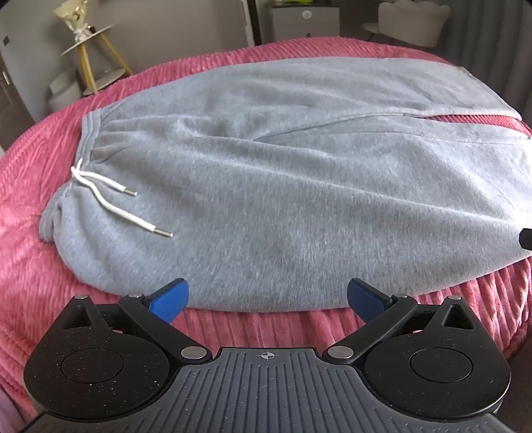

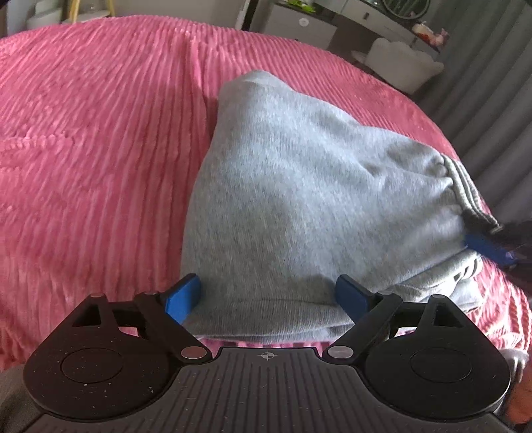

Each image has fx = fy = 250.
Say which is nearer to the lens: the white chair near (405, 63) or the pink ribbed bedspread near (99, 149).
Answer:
The pink ribbed bedspread, by the look of it.
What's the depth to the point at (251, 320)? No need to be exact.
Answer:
128mm.
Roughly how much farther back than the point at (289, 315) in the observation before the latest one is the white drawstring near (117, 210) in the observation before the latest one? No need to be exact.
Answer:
68mm more distance.
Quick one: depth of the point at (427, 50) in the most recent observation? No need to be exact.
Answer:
1123mm.
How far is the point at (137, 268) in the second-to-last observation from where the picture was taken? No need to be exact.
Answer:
Maybe 228mm.
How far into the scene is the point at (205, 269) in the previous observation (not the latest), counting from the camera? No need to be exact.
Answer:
224mm.
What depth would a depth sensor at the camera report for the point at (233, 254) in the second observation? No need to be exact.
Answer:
142mm from the camera.
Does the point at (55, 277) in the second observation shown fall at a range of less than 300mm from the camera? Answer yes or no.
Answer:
Yes.
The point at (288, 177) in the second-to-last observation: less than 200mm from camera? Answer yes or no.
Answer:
No.
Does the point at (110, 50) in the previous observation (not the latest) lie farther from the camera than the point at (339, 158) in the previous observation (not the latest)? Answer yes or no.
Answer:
Yes.
